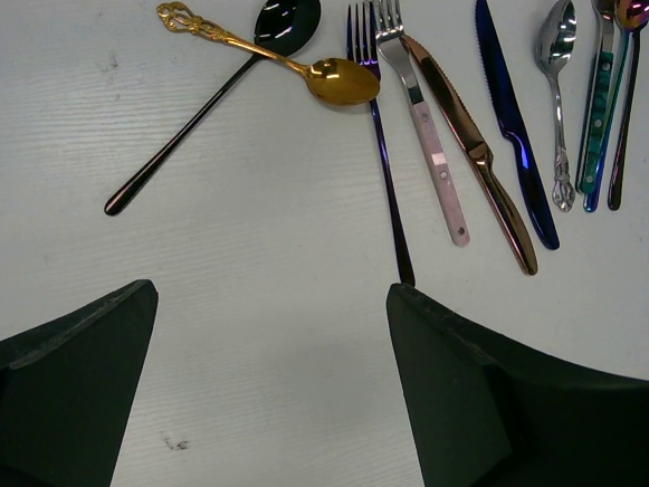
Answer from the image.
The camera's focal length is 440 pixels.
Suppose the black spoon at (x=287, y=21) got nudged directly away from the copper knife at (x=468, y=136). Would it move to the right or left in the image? left
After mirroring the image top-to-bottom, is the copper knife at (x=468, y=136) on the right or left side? right
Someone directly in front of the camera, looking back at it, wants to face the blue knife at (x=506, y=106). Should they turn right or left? left
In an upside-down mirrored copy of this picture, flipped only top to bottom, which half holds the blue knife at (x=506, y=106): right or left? right
